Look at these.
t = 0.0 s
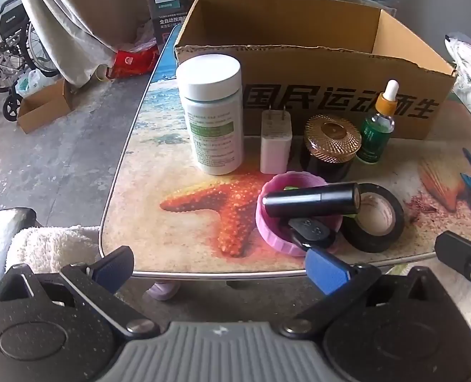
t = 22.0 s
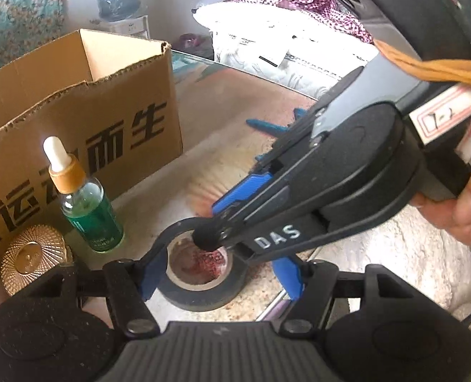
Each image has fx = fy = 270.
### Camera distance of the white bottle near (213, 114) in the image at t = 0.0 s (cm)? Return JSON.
{"result_cm": 20.9}

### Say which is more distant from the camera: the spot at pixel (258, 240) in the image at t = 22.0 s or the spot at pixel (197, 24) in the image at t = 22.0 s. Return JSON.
{"result": "spot at pixel (197, 24) in the image at t = 22.0 s"}

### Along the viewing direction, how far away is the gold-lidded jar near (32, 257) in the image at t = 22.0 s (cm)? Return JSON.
{"result_cm": 13.2}

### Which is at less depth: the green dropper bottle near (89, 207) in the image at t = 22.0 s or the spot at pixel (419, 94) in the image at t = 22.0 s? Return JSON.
{"result": "spot at pixel (419, 94) in the image at t = 22.0 s"}

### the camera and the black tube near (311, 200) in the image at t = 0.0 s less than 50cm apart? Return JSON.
{"result": true}

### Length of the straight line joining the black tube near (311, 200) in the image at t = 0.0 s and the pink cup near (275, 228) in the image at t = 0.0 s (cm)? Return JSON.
{"result_cm": 3.9}

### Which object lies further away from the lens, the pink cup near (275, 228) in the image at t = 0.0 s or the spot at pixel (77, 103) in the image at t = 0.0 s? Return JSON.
{"result": "spot at pixel (77, 103) in the image at t = 0.0 s"}

